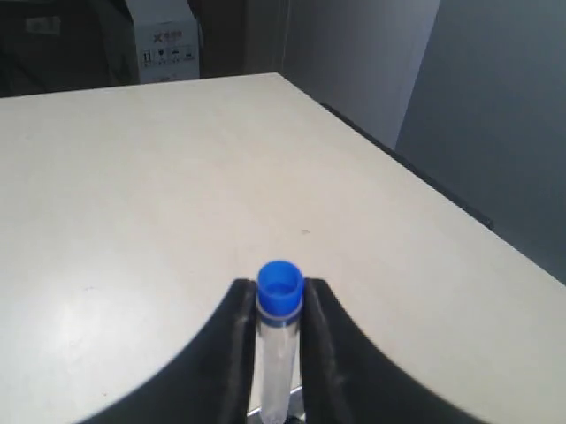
- Which one is deeper in the image, point 42,109 or point 489,47?
- Point 489,47.
- Which one is deeper in the image, point 370,302 or point 179,217?
- Point 179,217.
- Which one is deeper in the image, point 407,404 or point 418,226?
- Point 418,226.
- Find the real distance, not the image one, between point 42,109 and point 489,47. Roughly is fine.
- Approximately 0.72 metres.
